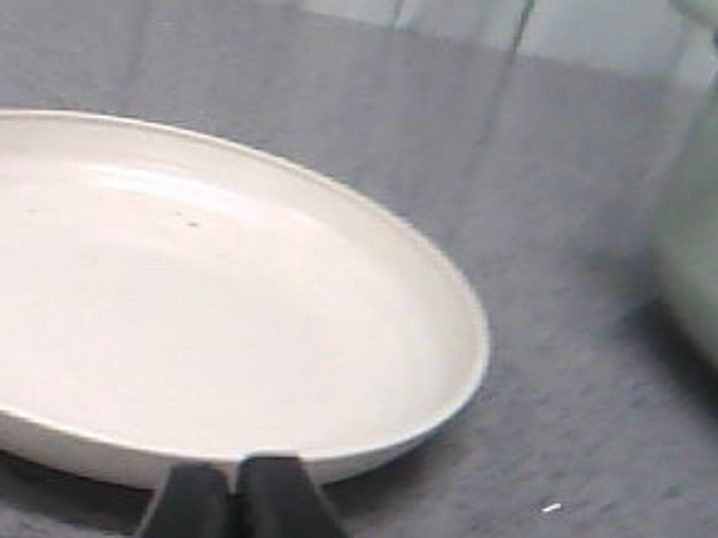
Which of pixel (505, 362) and pixel (630, 30) is at the front, depth-wise? Pixel (505, 362)
pixel (281, 224) further from lens than pixel (579, 497)
Reply YES or NO. YES
what depth is the white plate seen at (136, 288) at
Round it. Approximately 36 centimeters
